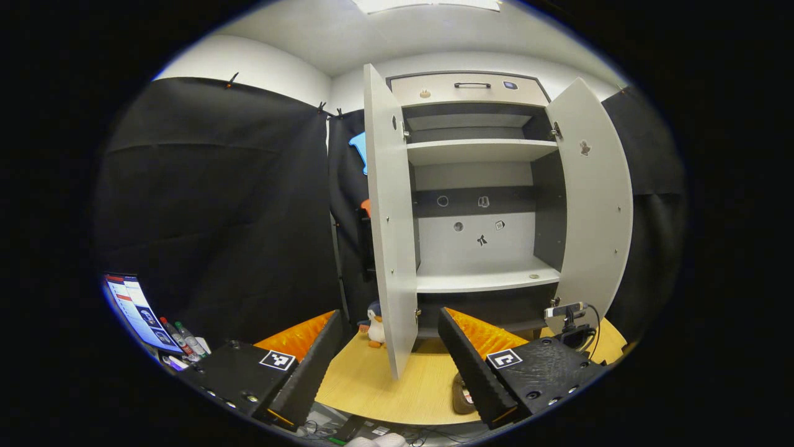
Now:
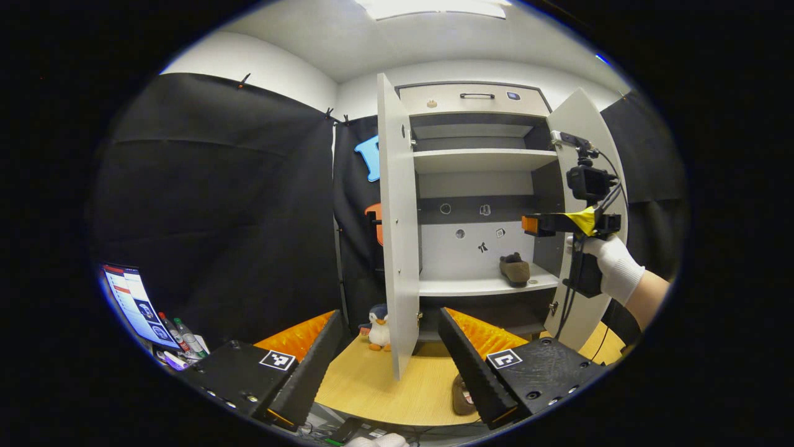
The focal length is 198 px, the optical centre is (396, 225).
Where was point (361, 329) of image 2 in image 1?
[360, 327]
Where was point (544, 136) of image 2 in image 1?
[544, 126]
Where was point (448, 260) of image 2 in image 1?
[446, 254]
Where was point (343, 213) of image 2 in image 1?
[339, 207]
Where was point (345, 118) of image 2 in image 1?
[338, 111]
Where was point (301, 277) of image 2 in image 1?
[299, 274]
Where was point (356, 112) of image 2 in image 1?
[350, 105]
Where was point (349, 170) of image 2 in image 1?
[344, 164]
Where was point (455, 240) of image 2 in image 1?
[453, 233]
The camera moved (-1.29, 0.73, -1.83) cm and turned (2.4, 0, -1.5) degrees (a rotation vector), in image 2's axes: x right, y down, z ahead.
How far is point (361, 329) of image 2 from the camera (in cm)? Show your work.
Match in image 1: (360, 327)
Lens distortion: too large to triangulate
Depth ≈ 72.8 cm
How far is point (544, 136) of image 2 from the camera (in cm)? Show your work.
Match in image 1: (544, 126)
Lens distortion: too large to triangulate
Depth ≈ 44.0 cm
